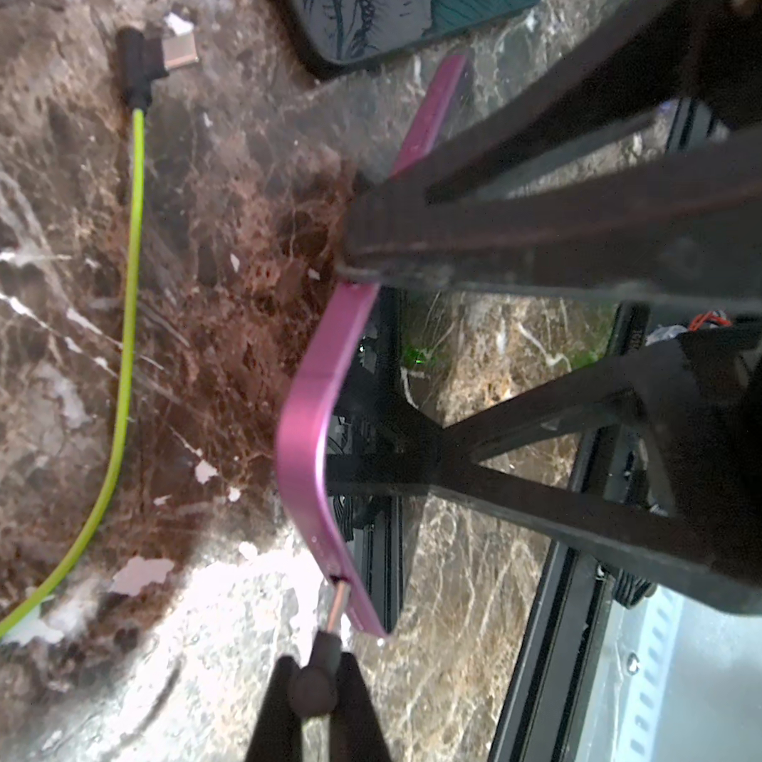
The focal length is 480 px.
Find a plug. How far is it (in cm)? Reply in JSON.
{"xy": [150, 58], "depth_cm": 11.9}
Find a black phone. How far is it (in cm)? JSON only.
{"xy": [350, 29], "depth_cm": 15.9}
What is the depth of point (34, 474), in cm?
10.8
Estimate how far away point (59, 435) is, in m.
0.112
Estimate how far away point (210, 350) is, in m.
0.133
